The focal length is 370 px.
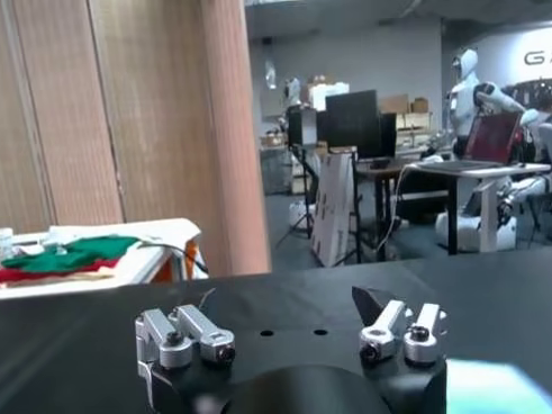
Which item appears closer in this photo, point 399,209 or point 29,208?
point 29,208

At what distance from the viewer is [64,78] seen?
1.70 meters

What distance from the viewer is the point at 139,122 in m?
1.73

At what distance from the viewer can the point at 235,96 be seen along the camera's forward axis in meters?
1.58

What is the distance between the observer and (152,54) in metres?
1.72

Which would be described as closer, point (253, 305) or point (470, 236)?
point (253, 305)

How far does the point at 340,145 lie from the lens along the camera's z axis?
2.32 metres

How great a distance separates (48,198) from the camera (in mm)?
1932

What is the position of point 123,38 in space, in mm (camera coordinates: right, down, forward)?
(-690, -757, 1645)

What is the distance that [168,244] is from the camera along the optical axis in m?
0.92

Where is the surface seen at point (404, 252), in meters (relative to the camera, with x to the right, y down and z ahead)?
(1.048, 0.373, 3.024)

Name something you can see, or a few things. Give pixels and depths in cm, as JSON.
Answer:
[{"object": "blue shirt", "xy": [497, 388], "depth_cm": 33.1}]

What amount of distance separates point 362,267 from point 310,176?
3325 mm

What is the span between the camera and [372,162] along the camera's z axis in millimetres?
2732

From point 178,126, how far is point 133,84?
27.5 cm

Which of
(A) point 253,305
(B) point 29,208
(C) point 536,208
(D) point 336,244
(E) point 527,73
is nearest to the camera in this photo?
(A) point 253,305

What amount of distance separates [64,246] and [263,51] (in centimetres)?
567.4

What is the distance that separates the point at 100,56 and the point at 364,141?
4.839 ft
